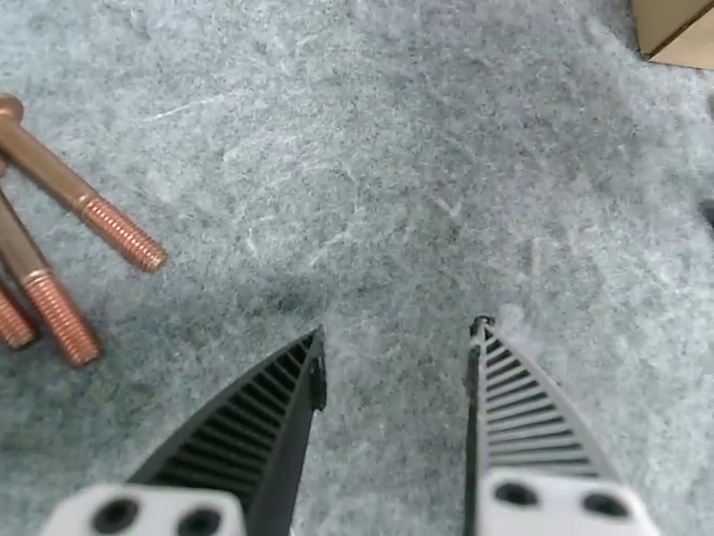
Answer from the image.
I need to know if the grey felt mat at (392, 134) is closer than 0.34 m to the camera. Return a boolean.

true

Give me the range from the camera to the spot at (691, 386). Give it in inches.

Estimated at 7.8 in.

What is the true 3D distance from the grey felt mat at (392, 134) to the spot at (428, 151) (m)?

~0.016 m

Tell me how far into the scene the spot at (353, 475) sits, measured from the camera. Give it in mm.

It's roughly 160 mm from the lens.

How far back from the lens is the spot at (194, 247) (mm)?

Close to 167 mm.

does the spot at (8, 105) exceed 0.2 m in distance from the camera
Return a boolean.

false

